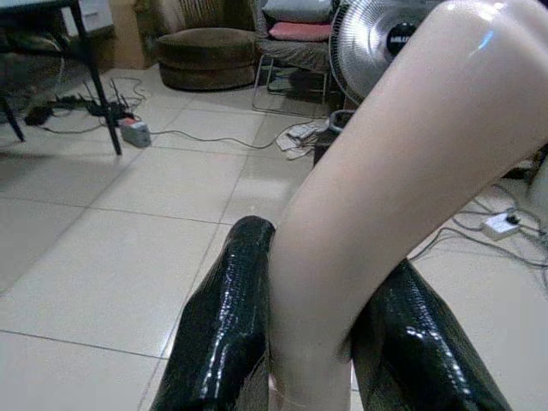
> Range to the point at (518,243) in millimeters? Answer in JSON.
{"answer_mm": 1138}
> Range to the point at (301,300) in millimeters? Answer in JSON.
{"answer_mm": 67}
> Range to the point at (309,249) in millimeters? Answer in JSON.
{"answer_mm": 65}
